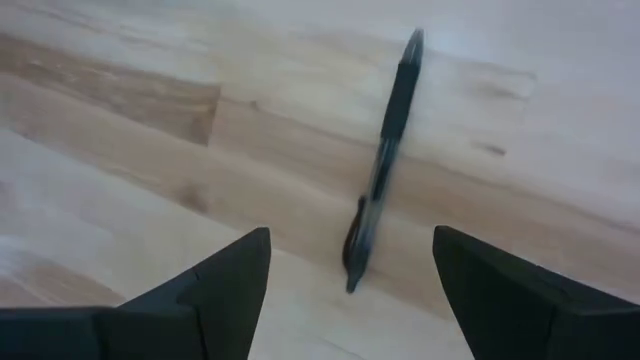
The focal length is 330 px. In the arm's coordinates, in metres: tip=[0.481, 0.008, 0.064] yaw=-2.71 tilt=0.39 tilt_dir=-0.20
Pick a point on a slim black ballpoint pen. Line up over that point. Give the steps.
Slim black ballpoint pen: pixel (358, 244)
Spot straight below the gripper: (381, 198)
Error right in the image ≈ -0.011 m
Error up in the image ≈ -0.027 m
Image right, in the arm's axes = (cos(yaw), sin(yaw)) = (cos(-2.71), sin(-2.71)) = (-0.908, -0.418)
Image up, in the arm's axes = (-sin(yaw), cos(yaw)) = (0.418, -0.908)
Move = error right · image right + error up · image up = -0.011 · (-0.908, -0.418) + (-0.027) · (0.418, -0.908) = (-0.001, 0.029) m
New position = tip + move = (0.481, 0.008) + (-0.001, 0.029) = (0.480, 0.037) m
Distance to move = √((-0.001)² + 0.029²) = 0.029 m
Lined up already (within 0.02 m)? 0.029 ≥ 0.02, so no
